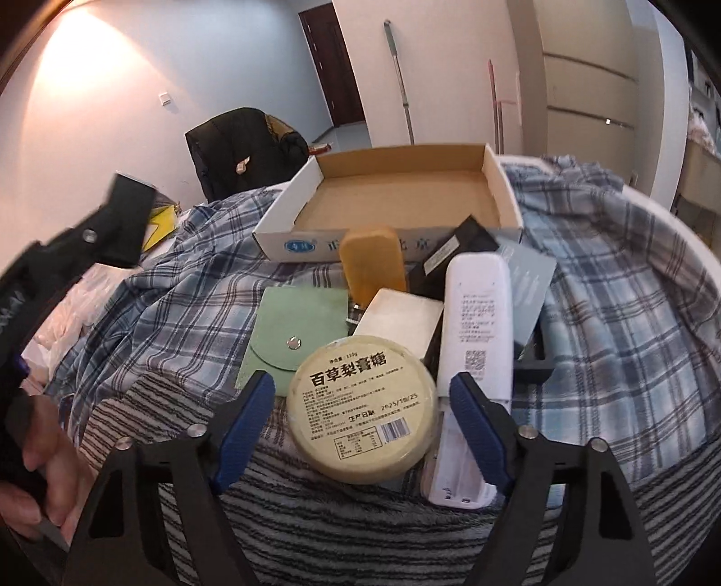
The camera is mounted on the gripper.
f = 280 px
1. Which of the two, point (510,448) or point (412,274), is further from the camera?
point (412,274)
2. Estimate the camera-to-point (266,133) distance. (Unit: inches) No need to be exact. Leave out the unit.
47
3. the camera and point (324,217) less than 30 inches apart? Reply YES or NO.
YES
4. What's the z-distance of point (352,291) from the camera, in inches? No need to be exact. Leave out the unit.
8
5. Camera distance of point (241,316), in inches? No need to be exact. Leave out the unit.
10
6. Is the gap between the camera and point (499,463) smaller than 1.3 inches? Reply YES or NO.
NO
